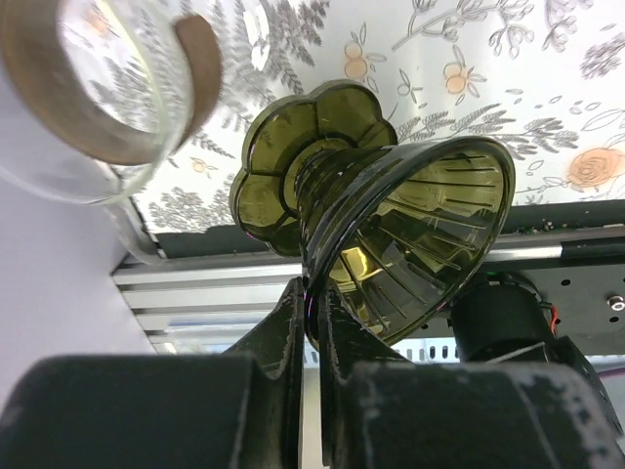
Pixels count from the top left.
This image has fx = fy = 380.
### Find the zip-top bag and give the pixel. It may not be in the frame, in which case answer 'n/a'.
n/a

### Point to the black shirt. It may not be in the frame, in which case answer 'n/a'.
n/a

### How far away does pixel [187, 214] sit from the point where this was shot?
290 millimeters.

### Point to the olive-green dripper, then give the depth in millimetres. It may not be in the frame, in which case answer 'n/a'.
[392, 216], 196 millimeters

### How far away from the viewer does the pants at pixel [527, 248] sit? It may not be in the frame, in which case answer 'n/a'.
n/a

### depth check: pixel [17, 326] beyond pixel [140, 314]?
No.

